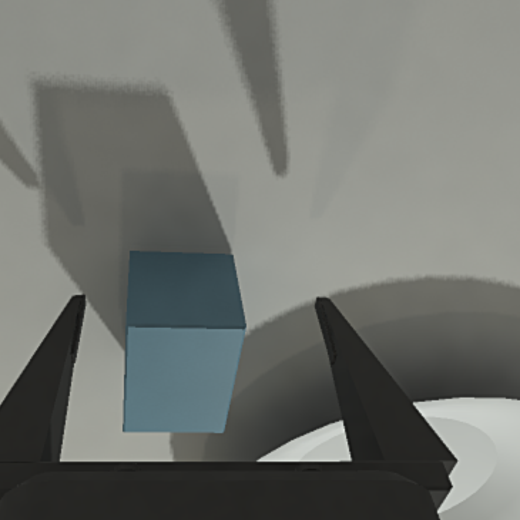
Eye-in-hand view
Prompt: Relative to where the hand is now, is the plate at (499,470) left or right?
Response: It's right for the plate.

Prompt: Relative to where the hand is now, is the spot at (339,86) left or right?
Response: It's right for the spot at (339,86).

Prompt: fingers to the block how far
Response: approx 0.6 inches

